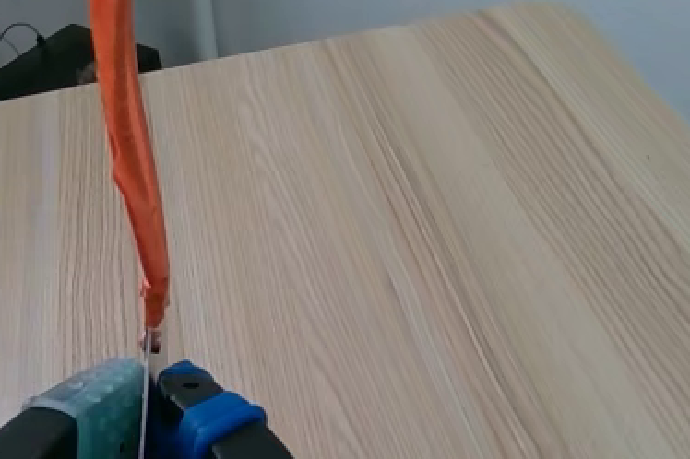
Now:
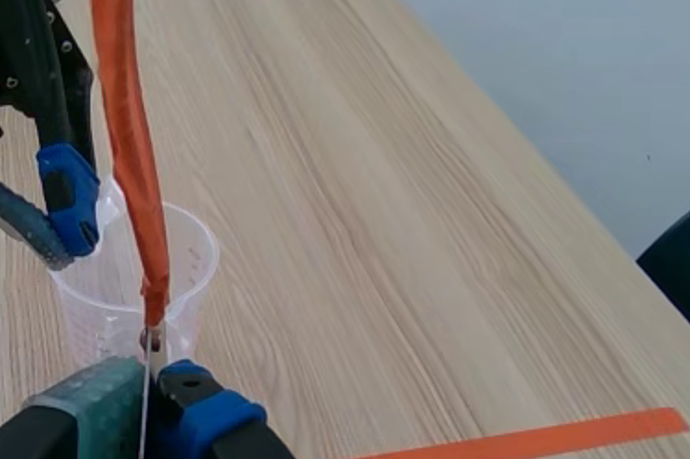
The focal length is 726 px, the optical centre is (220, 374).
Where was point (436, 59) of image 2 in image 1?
[650, 122]
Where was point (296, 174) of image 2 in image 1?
[455, 348]
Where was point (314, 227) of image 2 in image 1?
[484, 445]
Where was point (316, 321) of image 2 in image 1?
out of view
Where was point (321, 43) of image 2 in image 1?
[483, 116]
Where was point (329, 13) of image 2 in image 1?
[491, 66]
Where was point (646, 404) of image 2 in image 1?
out of view
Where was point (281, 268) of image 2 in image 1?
out of view
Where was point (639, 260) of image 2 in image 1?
out of view
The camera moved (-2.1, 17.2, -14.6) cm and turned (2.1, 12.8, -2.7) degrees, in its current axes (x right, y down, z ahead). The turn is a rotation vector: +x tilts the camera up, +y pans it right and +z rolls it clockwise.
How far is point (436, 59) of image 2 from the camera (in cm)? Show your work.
Match in image 1: (650, 122)
Lens distortion: too large to triangulate
Estimated depth ≈ 74.8 cm
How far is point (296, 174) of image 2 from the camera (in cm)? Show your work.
Match in image 1: (455, 348)
Lens distortion: small
Corrected for the turn = (455, 348) rotated by (-2.1, -12.8, 2.7) degrees = (286, 382)
Shift in y = 382 - 174 = 208 px
Pixels from centre = 382 - 374 = 8 px
Depth = (focal length × move down - pixels from centre × move ahead) / shift = (726 × 17.2 - 8 × (-14.6)) / 208 = (12487.2 - (-116.8)) / 208 = 12604 / 208 = 60.6 cm
